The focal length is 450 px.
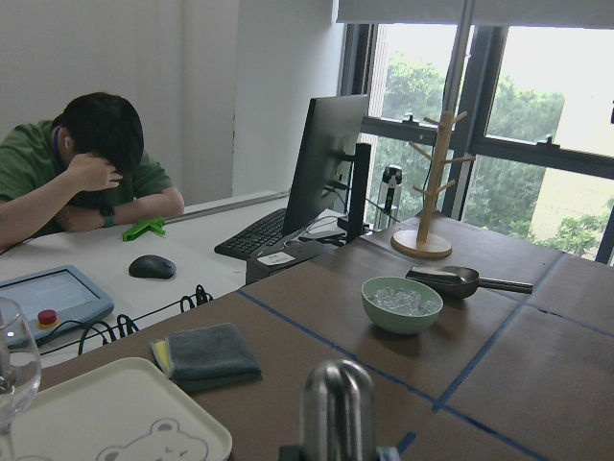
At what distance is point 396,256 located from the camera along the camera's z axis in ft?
3.470

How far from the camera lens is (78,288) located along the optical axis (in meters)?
0.929

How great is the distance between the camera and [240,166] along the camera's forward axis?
2502mm

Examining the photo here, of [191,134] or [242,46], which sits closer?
[242,46]

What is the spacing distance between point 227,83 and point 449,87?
1.382 metres

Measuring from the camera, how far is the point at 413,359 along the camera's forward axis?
2.236 feet

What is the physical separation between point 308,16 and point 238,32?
57.5cm

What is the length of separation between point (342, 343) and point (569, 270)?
2.301 ft

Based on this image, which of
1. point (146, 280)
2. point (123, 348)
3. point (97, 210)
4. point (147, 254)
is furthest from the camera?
point (97, 210)

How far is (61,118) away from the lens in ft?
3.878

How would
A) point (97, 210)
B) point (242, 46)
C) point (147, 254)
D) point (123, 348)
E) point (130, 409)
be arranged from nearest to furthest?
point (130, 409)
point (123, 348)
point (147, 254)
point (97, 210)
point (242, 46)

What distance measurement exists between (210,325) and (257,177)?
199.0 cm

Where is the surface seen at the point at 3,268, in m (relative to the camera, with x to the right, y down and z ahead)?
(-0.699, 0.081, 1.022)

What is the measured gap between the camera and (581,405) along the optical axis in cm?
61.7

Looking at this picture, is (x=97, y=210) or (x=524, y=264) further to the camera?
(x=97, y=210)

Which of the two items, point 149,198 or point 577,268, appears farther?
point 149,198

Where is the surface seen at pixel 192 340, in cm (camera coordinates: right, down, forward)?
(-16.7, 15.6, 64.9)

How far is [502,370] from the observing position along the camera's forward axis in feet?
2.223

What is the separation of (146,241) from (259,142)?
4.693ft

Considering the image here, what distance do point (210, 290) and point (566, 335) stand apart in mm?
722

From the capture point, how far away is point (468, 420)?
0.570 meters

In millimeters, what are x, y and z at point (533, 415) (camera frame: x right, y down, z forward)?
(300, 241, 589)

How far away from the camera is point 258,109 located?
8.148 ft
